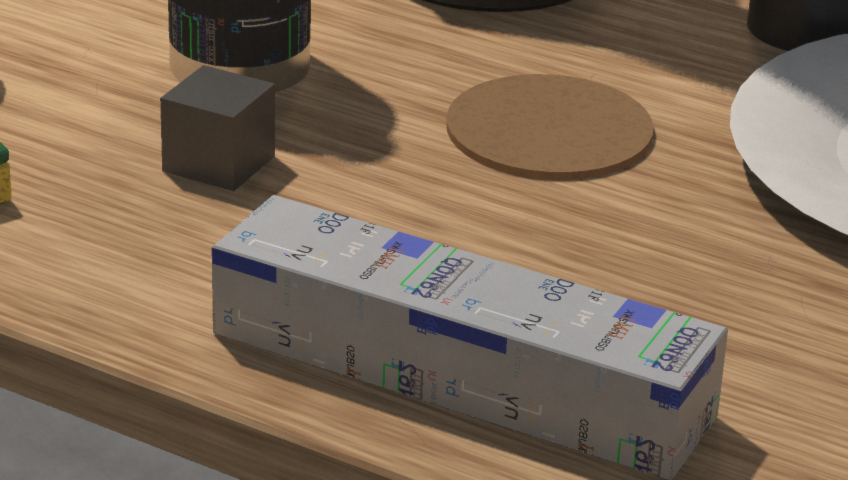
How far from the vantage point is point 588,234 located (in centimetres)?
99.9

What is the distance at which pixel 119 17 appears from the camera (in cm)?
116.3

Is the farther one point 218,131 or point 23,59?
point 23,59

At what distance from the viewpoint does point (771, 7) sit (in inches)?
45.34

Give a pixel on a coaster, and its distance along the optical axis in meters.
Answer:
(549, 127), 1.071 meters

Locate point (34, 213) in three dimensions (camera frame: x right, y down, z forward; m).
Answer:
(-0.164, -0.011, 0.999)

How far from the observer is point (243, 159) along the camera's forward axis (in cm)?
102.1

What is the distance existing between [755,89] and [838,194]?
92 millimetres

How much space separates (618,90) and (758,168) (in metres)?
0.106

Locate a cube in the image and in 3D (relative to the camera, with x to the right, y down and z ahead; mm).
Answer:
(218,127), at (-87, -48, 1008)

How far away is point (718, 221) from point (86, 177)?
27.3cm

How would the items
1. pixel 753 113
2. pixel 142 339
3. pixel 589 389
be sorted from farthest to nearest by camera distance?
1. pixel 753 113
2. pixel 142 339
3. pixel 589 389

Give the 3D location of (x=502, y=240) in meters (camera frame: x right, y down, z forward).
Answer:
(0.033, 0.000, 0.993)

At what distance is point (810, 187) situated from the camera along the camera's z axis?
3.332 feet

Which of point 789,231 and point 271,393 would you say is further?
point 789,231

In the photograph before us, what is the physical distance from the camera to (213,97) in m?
1.017

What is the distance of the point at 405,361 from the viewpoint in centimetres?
88.4

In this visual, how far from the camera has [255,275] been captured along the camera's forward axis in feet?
2.952

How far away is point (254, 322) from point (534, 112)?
226mm
